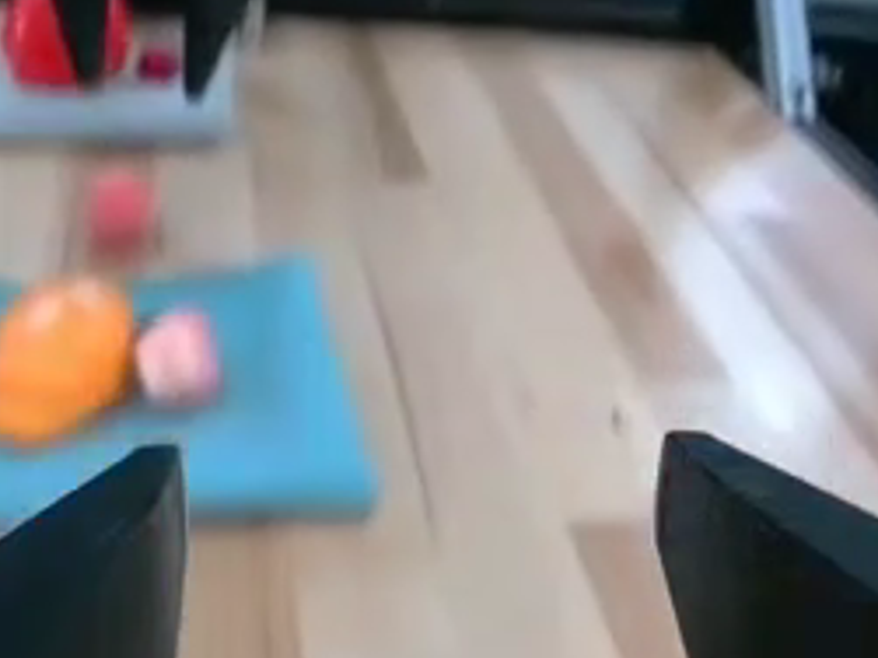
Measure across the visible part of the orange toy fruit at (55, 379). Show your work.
Real span ≈ 5.2 cm
Edge pixels: (46, 443), (71, 280)
Apparent span = sqrt((71 - 46)^2 + (443 - 280)^2) = 165 px
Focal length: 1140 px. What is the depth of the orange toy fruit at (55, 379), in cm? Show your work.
Distance from the camera = focal length * real span / apparent span = 1140 * 5.2 / 165 = 35.9 cm
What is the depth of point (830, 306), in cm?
48.9
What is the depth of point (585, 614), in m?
0.328
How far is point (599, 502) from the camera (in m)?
0.369
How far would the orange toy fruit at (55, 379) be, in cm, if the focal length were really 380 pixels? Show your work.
Distance from the camera = focal length * real span / apparent span = 380 * 5.2 / 165 = 12.0 cm
